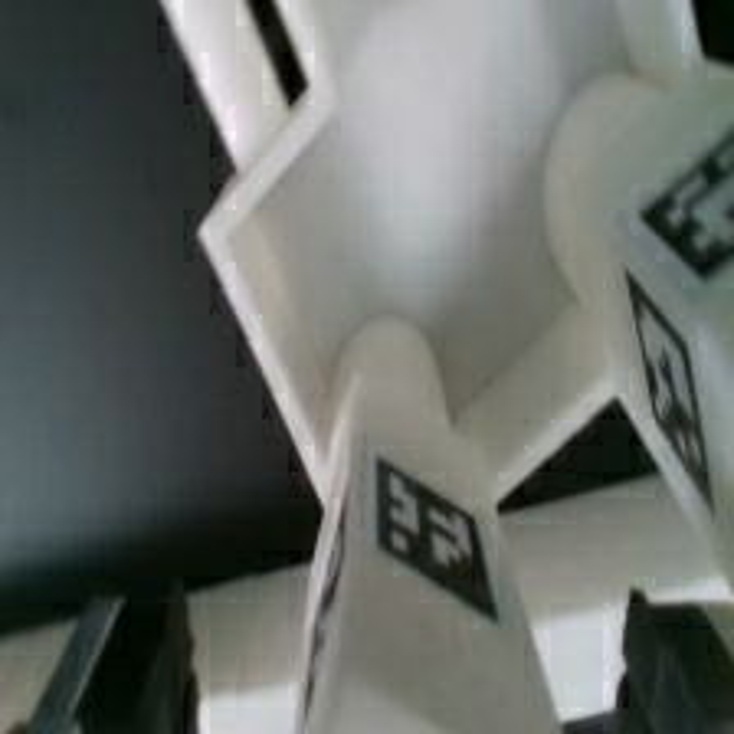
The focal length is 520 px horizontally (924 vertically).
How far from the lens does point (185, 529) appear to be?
16.2cm

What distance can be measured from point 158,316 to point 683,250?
0.416ft

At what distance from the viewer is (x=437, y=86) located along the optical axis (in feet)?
0.439

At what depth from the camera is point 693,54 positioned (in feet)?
0.373

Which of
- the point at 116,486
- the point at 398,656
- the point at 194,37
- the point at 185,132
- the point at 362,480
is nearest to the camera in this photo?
the point at 398,656

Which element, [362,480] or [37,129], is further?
[37,129]

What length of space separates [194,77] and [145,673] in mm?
90

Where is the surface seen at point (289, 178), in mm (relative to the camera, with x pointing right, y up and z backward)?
(-22, 27, -138)

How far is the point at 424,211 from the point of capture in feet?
0.462

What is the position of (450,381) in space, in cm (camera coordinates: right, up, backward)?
(2.3, -0.3, -15.2)

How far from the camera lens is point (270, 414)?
6.07 inches

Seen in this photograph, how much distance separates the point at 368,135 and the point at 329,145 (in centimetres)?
1.0

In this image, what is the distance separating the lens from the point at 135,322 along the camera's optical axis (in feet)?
0.481

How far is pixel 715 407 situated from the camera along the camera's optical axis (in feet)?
0.246

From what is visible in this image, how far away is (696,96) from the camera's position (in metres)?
0.103

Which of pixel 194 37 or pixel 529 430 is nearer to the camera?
pixel 194 37

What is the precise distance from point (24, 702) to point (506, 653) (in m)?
0.140

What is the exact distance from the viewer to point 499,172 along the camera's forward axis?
139 mm

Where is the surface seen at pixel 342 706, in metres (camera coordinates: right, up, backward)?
(-0.003, -0.023, -0.061)

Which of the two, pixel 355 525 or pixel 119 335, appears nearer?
pixel 355 525

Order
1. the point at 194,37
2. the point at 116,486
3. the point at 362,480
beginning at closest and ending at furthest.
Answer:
the point at 362,480 < the point at 194,37 < the point at 116,486

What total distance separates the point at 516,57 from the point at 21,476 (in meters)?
0.158
